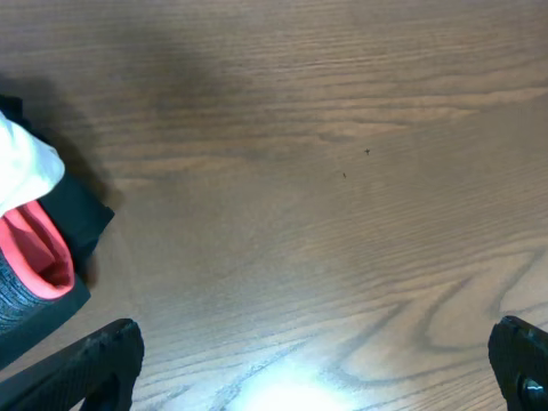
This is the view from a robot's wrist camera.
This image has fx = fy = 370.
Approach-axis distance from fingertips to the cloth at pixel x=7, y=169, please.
About 12.9 cm.
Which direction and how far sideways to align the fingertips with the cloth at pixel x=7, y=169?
Left by 17.9 cm.
